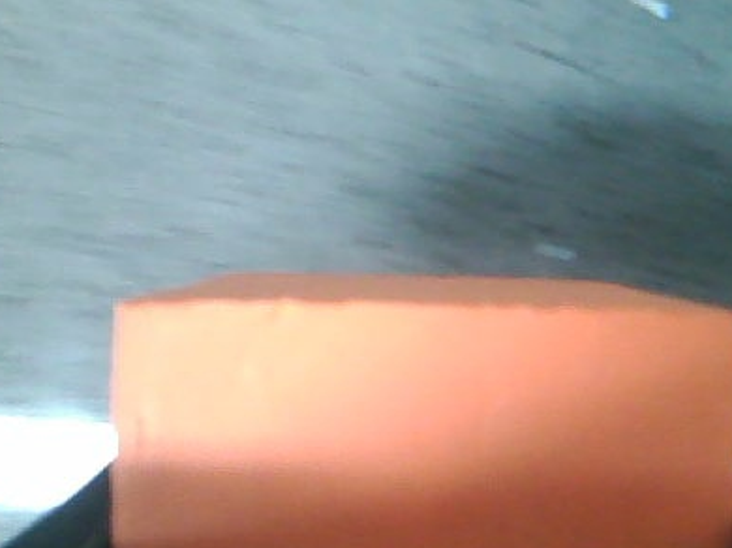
What's the distance to the spot at (494, 8) from the camera position? -> 189 millimeters.
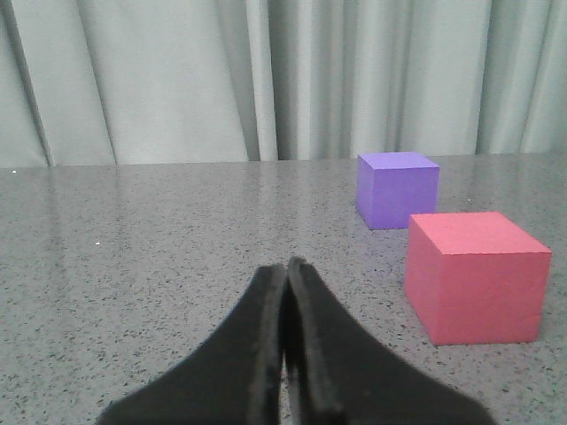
What's the distance to the spot at (87, 294) from the camera position? -> 313 millimeters.
